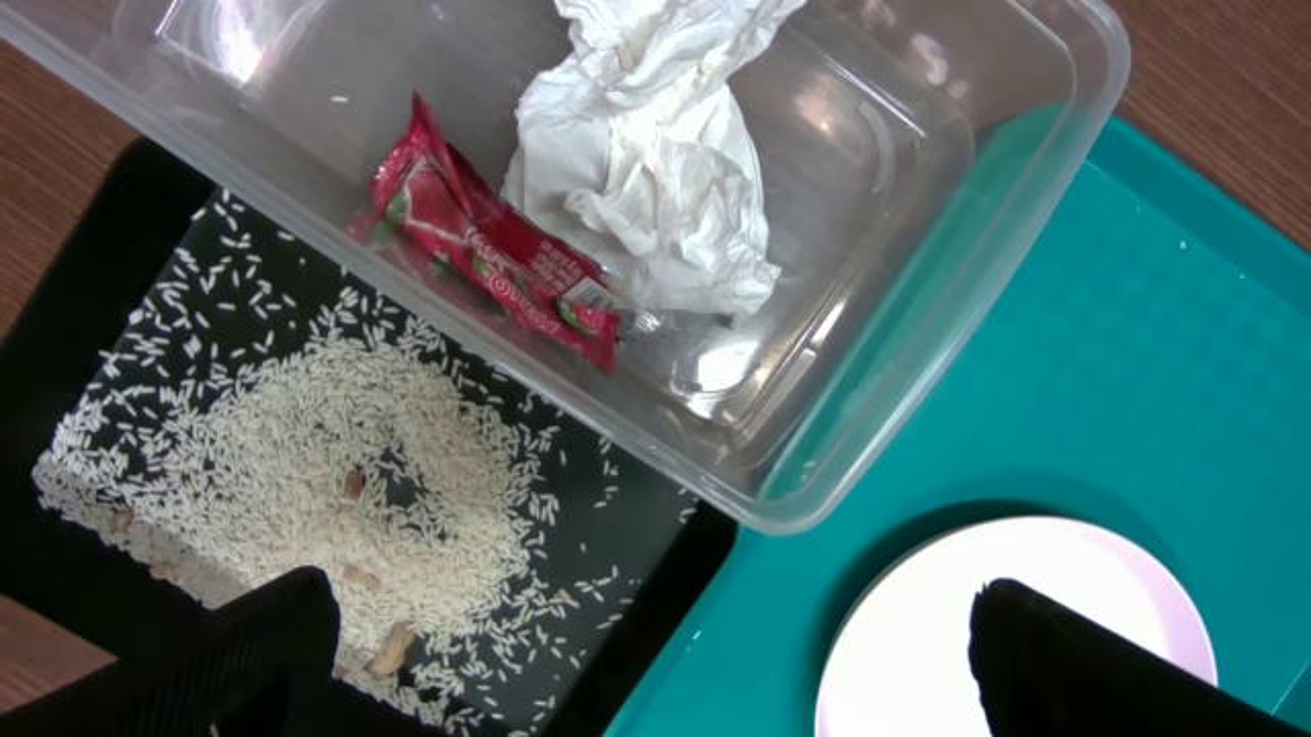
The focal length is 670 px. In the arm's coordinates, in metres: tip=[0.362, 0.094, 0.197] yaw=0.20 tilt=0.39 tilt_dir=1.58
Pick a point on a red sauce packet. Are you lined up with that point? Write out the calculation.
Red sauce packet: pixel (435, 197)
Where the gripper would land: (628, 459)
Gap right in the picture ≈ -0.070 m
Gap up in the picture ≈ 0.087 m
Picture right, in the arm's axes = (cos(yaw), sin(yaw)) = (cos(0.20), sin(0.20)) = (0.980, 0.199)
Picture up, in the arm's axes = (-sin(yaw), cos(yaw)) = (-0.199, 0.980)
Move = gap right × picture right + gap up × picture up = -0.070 × (0.980, 0.199) + 0.087 × (-0.199, 0.980) = (-0.086, 0.071) m
New position = tip + move = (0.362, 0.094) + (-0.086, 0.071) = (0.276, 0.165) m
Distance to move = √((-0.086)² + 0.071²) = 0.112 m
Lined up (within 0.02 m)? 0.112 ≥ 0.02, so no
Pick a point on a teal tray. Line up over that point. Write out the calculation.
Teal tray: pixel (1113, 416)
Where the gripper would land: (628, 459)
Gap right in the picture ≈ 0.230 m
Gap up in the picture ≈ -0.003 m
Picture right, in the arm's axes = (cos(yaw), sin(yaw)) = (cos(0.20), sin(0.20)) = (0.980, 0.199)
Picture up, in the arm's axes = (-sin(yaw), cos(yaw)) = (-0.199, 0.980)
Move = gap right × picture right + gap up × picture up = 0.230 × (0.980, 0.199) + (-0.003) × (-0.199, 0.980) = (0.226, 0.043) m
New position = tip + move = (0.362, 0.094) + (0.226, 0.043) = (0.588, 0.137) m
Distance to move = √(0.226² + 0.043²) = 0.230 m
Lined up before moving (within 0.02 m)? 0.230 ≥ 0.02, so no
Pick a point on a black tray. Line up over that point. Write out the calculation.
Black tray: pixel (78, 582)
Where the gripper would land: (628, 459)
Gap right in the picture ≈ -0.234 m
Gap up in the picture ≈ -0.074 m
Picture right, in the arm's axes = (cos(yaw), sin(yaw)) = (cos(0.20), sin(0.20)) = (0.980, 0.199)
Picture up, in the arm's axes = (-sin(yaw), cos(yaw)) = (-0.199, 0.980)
Move = gap right × picture right + gap up × picture up = -0.234 × (0.980, 0.199) + (-0.074) × (-0.199, 0.980) = (-0.215, -0.119) m
New position = tip + move = (0.362, 0.094) + (-0.215, -0.119) = (0.147, -0.025) m
Distance to move = √((-0.215)² + (-0.119)²) = 0.246 m
Lined up before moving (within 0.02 m)? 0.246 ≥ 0.02, so no
